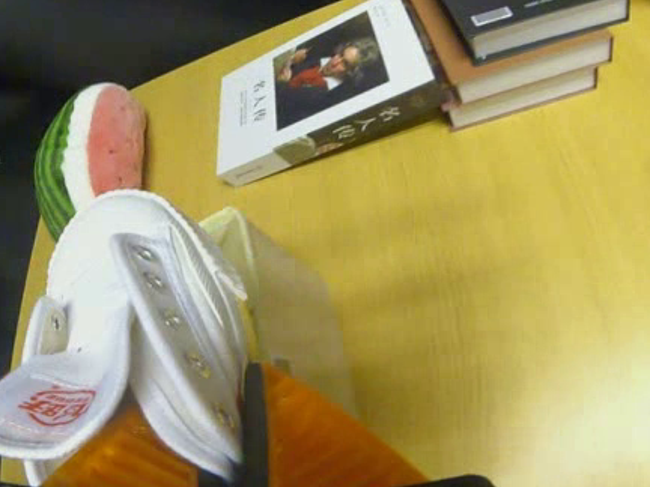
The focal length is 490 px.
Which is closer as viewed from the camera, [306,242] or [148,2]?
[306,242]

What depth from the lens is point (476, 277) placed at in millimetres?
422

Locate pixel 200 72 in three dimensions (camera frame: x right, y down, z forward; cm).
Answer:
(-18.3, -29.4, 68.5)

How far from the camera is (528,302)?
39.4 cm

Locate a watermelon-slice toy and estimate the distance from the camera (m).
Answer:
(91,152), 0.526 m

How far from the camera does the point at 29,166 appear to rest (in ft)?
2.865

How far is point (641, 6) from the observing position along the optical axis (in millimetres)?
437

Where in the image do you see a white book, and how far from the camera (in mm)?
[321,92], 491 mm

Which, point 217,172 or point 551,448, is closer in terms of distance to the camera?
point 551,448

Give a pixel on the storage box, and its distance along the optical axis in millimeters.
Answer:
(298,311), 359 millimeters

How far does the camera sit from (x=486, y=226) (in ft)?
1.426

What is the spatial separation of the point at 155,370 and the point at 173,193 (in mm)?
513

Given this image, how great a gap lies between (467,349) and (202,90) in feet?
1.748

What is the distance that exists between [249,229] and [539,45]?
0.314m

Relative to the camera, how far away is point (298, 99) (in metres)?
0.504

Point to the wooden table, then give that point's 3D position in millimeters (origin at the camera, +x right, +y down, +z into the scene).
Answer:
[539, 284], at (184, 46, 396)

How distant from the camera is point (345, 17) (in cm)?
51.7

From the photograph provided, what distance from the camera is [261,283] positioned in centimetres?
30.5

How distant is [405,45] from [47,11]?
0.566 m

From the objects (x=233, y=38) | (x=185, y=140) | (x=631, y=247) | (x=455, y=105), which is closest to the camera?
(x=631, y=247)

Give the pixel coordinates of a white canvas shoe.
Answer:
[140, 301]

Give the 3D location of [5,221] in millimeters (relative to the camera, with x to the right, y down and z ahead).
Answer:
(-657, -31, 872)
